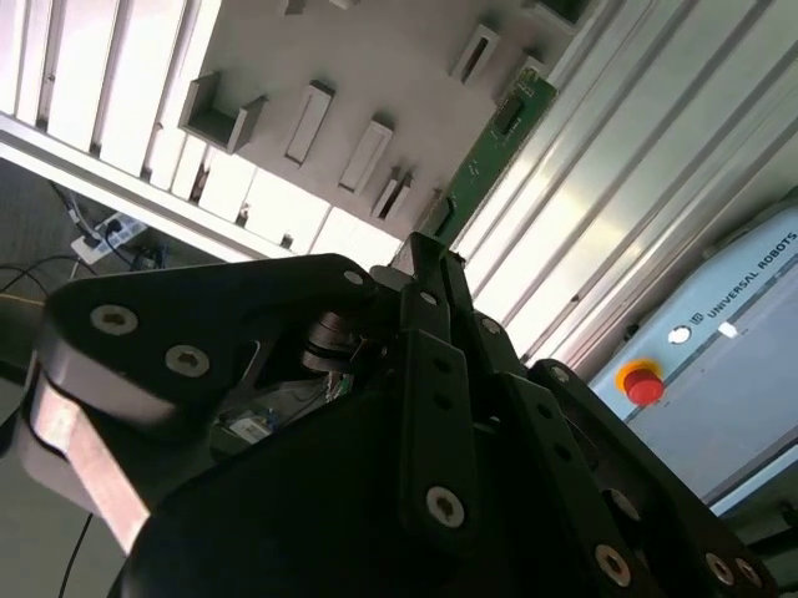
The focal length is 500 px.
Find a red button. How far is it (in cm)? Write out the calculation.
Position in the image: (644, 389)
Opposite edges: (635, 370), (651, 402)
Apparent size = sqrt((651 - 635)^2 + (402 - 370)^2) = 36 px
Actual size ≈ 2.9 cm
Distance from the camera = focal length * actual size / apparent size = 500 * 2.9 / 36 = 40.3 cm
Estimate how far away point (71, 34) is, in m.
0.334
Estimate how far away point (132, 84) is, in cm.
35.0
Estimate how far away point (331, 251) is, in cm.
41.2
